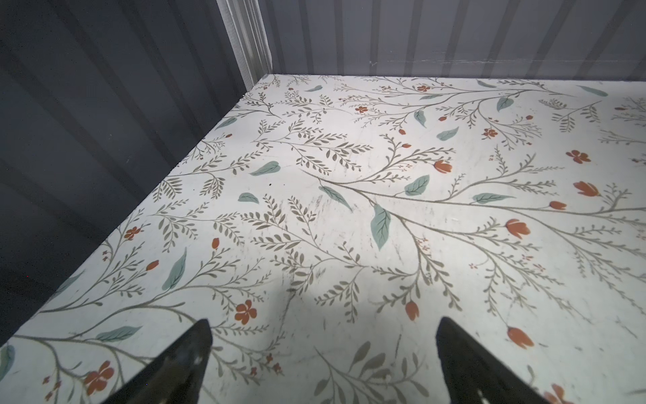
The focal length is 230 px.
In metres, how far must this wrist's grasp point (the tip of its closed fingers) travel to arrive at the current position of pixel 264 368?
0.063

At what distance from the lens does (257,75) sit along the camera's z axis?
0.410 metres

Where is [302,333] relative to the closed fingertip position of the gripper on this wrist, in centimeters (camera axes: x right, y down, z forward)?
(-1.2, 2.5, 4.5)

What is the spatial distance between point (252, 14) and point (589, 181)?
0.460 m

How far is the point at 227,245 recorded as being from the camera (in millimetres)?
185

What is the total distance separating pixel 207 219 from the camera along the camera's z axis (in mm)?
205

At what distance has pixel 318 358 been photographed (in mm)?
131

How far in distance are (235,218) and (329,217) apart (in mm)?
84

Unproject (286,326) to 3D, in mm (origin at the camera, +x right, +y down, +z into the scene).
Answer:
(-24, 73, 143)

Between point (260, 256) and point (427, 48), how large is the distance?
1.202 feet

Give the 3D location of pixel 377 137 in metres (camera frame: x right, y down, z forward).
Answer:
(0.059, -0.067, 0.251)

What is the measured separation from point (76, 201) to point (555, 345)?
0.379m

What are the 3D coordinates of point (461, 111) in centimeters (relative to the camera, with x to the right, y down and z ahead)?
(16.0, -9.9, 26.4)

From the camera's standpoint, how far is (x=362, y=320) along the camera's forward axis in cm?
14.0

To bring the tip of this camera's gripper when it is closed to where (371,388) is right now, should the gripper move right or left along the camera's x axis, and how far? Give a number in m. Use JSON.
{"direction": "right", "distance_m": 0.026}

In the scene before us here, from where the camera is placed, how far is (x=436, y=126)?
25.2 cm

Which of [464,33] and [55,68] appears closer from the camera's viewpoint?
[55,68]

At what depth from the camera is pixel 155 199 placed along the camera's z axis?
8.97 inches

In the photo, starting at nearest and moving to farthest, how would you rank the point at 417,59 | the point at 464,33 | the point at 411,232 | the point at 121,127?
the point at 411,232, the point at 121,127, the point at 464,33, the point at 417,59

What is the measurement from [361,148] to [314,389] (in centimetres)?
19.7

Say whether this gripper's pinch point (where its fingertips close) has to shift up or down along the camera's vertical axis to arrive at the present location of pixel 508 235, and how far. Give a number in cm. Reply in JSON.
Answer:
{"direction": "up", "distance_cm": 2.8}

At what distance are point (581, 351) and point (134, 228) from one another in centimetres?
32.7

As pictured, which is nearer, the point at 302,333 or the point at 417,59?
the point at 302,333

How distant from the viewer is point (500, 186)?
192 mm

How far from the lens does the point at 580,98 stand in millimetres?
255

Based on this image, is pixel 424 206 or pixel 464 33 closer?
pixel 424 206

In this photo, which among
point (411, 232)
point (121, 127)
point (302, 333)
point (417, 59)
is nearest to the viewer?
point (302, 333)
